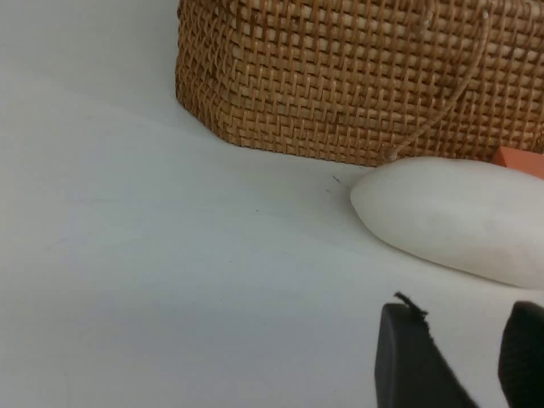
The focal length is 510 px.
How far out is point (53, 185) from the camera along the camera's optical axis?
0.27 meters

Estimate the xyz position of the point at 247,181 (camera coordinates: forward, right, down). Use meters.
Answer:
(0.301, -0.015, -0.013)

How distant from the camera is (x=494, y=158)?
0.31 m

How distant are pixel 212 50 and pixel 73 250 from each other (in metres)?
0.13

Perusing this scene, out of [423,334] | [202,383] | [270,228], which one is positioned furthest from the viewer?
[270,228]

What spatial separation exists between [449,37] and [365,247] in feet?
0.39

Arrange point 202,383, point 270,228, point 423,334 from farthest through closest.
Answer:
point 270,228
point 202,383
point 423,334

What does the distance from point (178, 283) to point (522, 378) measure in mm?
164

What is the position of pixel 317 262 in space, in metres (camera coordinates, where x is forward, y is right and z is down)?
(0.267, 0.024, 0.031)

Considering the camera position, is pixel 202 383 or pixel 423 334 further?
pixel 202 383

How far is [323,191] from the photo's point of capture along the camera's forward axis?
1.016 ft

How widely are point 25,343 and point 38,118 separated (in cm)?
15.1

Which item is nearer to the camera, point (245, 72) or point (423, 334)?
point (423, 334)

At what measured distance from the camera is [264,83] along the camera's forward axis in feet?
0.96

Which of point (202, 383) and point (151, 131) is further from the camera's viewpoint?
point (151, 131)

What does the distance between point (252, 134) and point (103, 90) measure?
0.10 m

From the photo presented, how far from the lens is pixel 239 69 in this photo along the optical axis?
288 millimetres

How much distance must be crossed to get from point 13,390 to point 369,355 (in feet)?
0.48

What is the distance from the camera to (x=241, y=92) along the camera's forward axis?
298mm

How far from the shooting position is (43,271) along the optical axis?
0.23m

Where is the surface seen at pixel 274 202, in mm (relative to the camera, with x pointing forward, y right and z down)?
(293, 1, -1)

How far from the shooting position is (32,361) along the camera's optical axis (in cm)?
19.6

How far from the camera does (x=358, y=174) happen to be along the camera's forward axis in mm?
329
